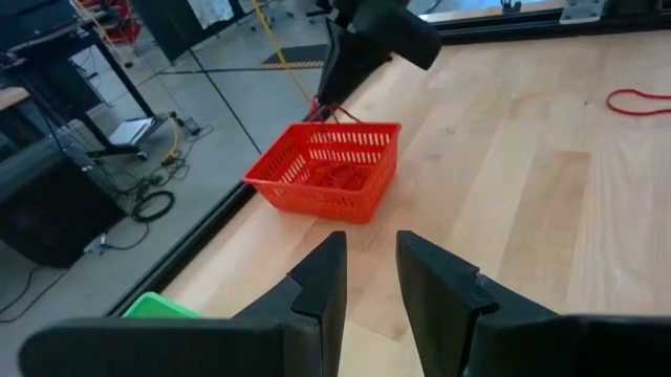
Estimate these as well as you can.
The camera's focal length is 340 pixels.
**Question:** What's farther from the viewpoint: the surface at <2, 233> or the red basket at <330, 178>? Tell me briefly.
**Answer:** The surface at <2, 233> is the farther one.

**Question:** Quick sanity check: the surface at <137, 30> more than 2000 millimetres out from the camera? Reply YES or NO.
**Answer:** YES

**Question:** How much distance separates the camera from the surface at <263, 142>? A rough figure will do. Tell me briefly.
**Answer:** That's 2401 millimetres.

